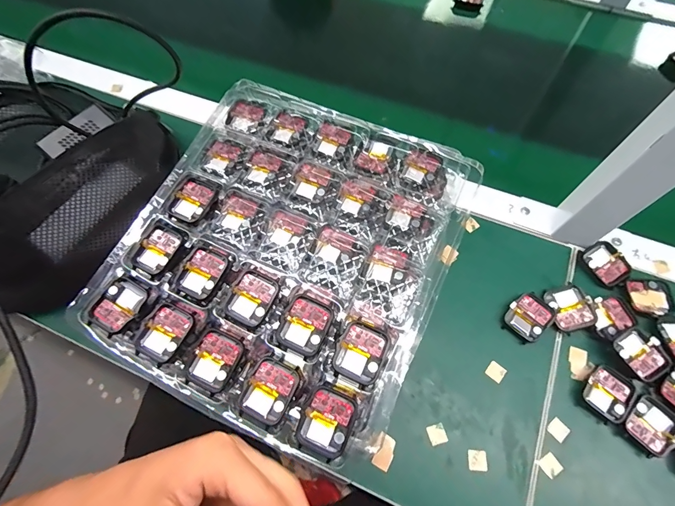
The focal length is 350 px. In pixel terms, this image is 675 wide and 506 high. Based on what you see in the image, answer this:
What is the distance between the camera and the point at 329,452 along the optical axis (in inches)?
10.08

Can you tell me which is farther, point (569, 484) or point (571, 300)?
point (571, 300)

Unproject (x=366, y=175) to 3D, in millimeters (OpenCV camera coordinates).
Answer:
(28, -74, 341)

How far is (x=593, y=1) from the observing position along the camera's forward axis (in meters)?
0.565

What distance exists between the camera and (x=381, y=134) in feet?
1.122

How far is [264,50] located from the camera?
1.173 metres

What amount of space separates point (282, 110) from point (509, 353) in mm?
334

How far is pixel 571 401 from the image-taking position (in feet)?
1.064

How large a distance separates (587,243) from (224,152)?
39.1cm

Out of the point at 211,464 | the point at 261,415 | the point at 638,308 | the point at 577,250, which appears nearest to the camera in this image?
the point at 211,464

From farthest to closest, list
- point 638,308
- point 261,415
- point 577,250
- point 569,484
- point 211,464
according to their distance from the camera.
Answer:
1. point 577,250
2. point 638,308
3. point 569,484
4. point 261,415
5. point 211,464

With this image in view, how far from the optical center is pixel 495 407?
12.84 inches

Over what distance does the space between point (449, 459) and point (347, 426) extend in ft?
0.380

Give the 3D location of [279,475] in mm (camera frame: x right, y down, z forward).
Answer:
(-36, 135, 216)

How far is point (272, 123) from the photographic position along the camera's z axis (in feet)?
1.217

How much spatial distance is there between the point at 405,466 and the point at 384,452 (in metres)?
0.021

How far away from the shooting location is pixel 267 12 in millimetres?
1090

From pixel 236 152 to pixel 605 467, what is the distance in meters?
0.444

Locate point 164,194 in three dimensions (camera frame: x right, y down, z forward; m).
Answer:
(-0.165, -0.056, 0.339)

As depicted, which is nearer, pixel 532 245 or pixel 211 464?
pixel 211 464

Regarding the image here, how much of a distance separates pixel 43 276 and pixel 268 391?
0.259 metres

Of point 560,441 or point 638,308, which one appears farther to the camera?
point 638,308

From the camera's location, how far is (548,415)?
0.322 meters
